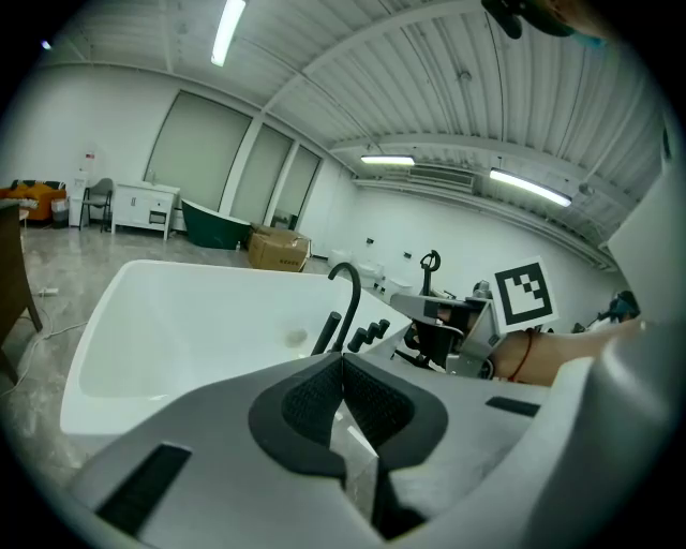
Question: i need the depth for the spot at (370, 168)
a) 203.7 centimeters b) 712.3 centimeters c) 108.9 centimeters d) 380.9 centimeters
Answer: d

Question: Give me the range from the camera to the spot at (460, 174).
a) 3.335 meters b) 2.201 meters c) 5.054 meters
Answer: b

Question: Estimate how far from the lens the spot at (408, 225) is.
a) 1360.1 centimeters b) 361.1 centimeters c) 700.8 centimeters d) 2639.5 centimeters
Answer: b

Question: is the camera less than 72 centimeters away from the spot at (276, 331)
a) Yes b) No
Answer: b

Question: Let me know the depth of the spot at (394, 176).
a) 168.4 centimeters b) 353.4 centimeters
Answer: b

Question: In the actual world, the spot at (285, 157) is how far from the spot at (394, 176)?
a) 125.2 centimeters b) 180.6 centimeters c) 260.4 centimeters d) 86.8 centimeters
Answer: c

